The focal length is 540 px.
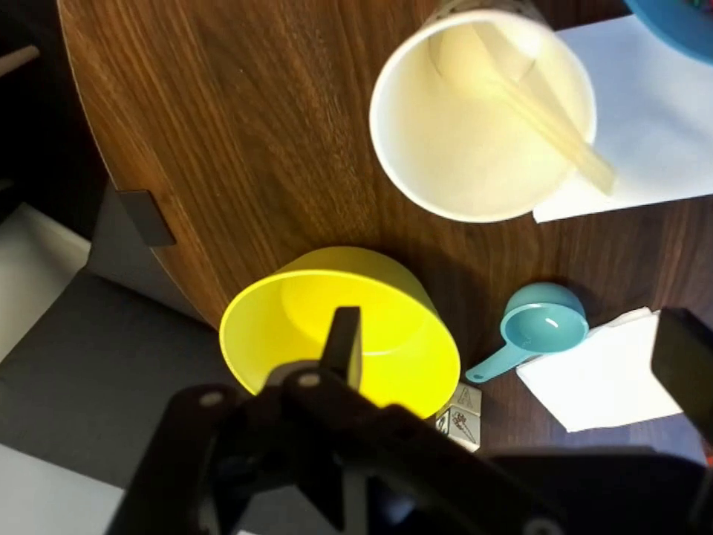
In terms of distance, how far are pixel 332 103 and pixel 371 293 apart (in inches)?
6.16

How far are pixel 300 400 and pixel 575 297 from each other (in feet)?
1.059

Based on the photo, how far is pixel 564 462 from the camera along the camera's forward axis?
0.090 metres

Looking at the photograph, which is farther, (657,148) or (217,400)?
(657,148)

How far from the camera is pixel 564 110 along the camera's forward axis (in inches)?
8.60

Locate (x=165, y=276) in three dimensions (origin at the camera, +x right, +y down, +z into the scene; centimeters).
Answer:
(-49.6, 2.5, 148.1)

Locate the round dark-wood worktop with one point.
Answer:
(258,148)

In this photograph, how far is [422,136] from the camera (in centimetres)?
24.7

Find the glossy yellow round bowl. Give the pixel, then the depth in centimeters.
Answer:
(370,261), 38.2 centimeters

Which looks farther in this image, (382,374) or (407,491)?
(382,374)

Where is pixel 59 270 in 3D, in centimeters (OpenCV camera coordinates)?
(-91.9, 0.8, 178.6)

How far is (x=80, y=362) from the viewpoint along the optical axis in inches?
54.10

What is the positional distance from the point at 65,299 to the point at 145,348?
241mm

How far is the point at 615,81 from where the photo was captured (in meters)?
0.302

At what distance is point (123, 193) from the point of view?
1.375 feet

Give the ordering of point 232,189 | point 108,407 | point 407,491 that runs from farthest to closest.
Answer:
point 108,407
point 232,189
point 407,491

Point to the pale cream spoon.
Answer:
(538,120)

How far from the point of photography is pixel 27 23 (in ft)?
5.043

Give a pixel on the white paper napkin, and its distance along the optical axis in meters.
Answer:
[690,126], 0.310 meters

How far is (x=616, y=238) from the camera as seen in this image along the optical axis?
368mm

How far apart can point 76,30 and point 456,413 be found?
1.277 ft
